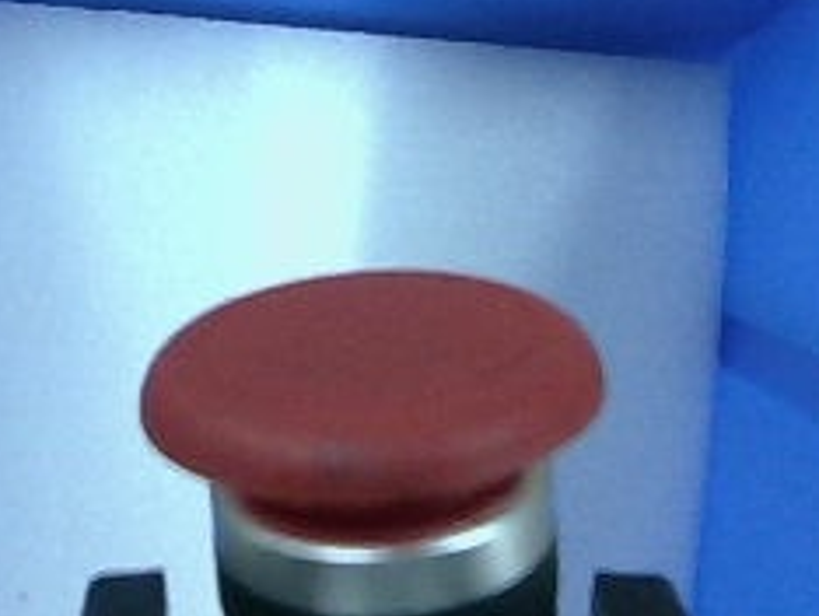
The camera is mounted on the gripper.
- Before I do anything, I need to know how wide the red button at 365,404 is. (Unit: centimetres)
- 4.0 centimetres
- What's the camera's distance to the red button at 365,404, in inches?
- 5.5 inches
